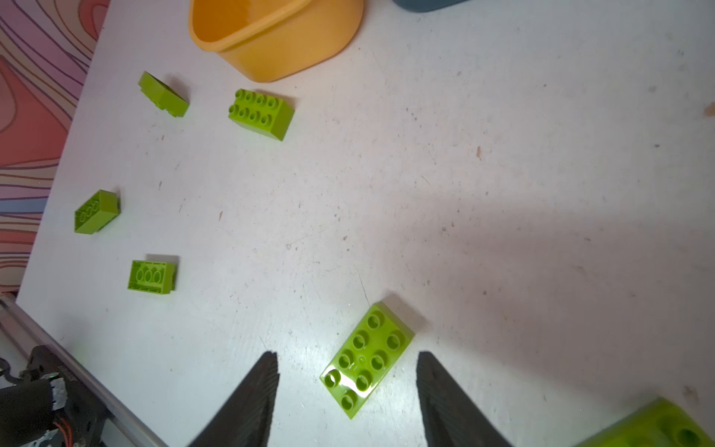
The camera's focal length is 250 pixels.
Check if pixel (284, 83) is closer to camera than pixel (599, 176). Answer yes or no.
No
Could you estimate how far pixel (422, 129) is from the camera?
~19.4 centimeters
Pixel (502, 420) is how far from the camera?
~14.5 centimeters
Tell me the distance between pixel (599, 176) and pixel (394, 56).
~16.6 centimeters
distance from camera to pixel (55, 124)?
~49.5 centimeters
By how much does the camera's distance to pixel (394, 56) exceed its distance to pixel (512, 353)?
~6.6 centimeters
